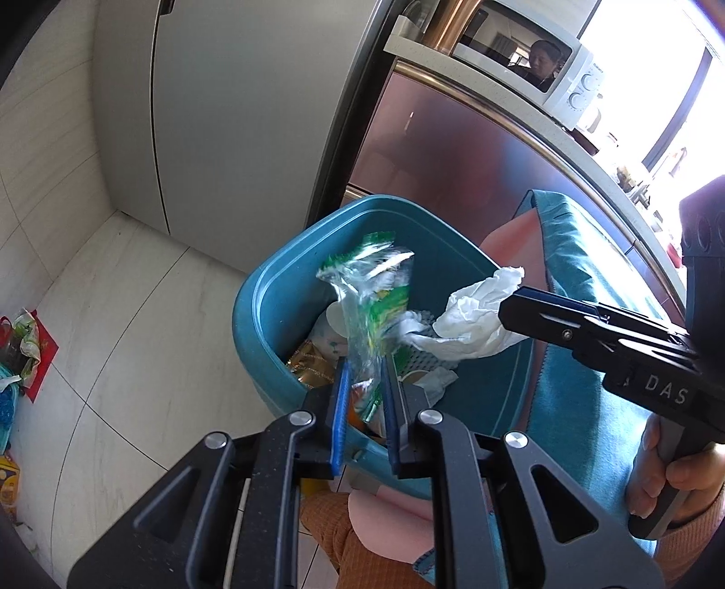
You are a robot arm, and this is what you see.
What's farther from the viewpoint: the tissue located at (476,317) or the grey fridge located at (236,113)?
grey fridge

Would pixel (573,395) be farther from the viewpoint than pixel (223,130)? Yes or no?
No.

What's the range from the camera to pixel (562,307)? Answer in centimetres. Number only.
10.6

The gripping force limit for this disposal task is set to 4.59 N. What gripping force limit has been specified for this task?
4.59 N

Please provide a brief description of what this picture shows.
In a kitchen, a black gripper with blue-edged fingers is positioned over a blue bin containing rubbish, while a second hand-held gripper holds a crumpled white item above the bin.

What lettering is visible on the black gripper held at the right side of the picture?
The letters "DAS" are printed on it in a light colour.

